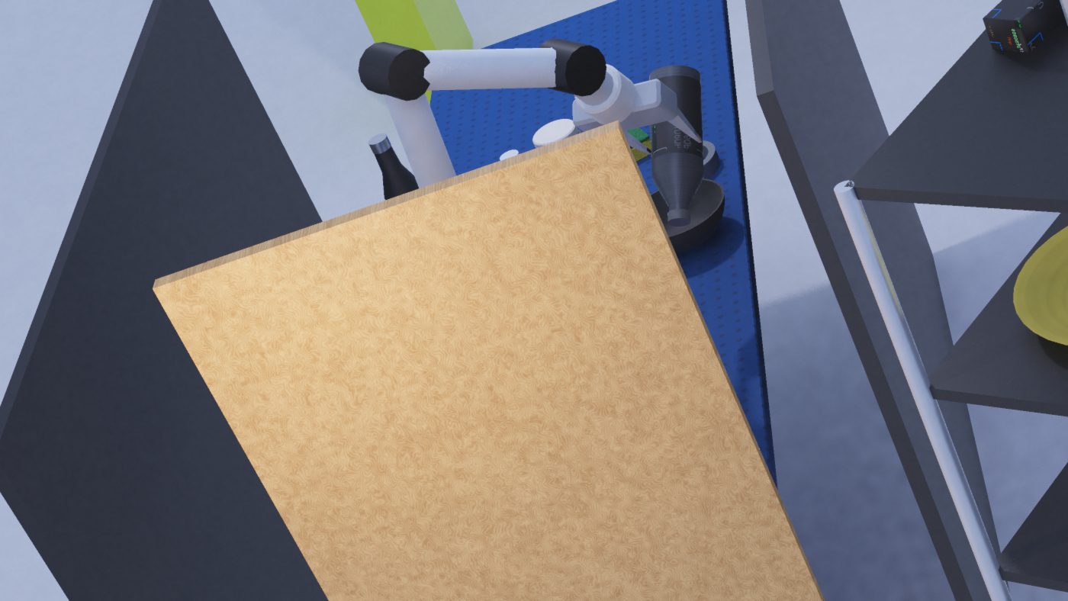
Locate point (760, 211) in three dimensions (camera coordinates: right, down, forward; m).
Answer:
(0.460, -0.181, 4.902)

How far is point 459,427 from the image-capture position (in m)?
2.80

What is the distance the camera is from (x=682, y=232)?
132.97 inches

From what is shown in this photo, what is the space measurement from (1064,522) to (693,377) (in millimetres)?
454

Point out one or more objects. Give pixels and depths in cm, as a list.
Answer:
- bottle (678, 146): 317.1 cm

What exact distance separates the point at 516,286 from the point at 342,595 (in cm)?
49.3

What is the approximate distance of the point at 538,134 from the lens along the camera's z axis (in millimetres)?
3646

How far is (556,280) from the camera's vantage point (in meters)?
2.70

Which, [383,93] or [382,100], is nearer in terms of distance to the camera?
[383,93]

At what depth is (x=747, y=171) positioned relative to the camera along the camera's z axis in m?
5.06

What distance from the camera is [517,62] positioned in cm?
293.2

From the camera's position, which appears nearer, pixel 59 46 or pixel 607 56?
pixel 607 56

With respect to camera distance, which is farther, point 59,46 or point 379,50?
point 59,46

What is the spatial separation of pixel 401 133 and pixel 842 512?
135.8 centimetres

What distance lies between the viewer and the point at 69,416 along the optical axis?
316.8 centimetres

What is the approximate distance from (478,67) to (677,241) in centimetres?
57.3

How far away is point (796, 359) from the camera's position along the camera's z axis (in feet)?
14.47

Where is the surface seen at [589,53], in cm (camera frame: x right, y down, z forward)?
(6.7, -30.2, 294.0)
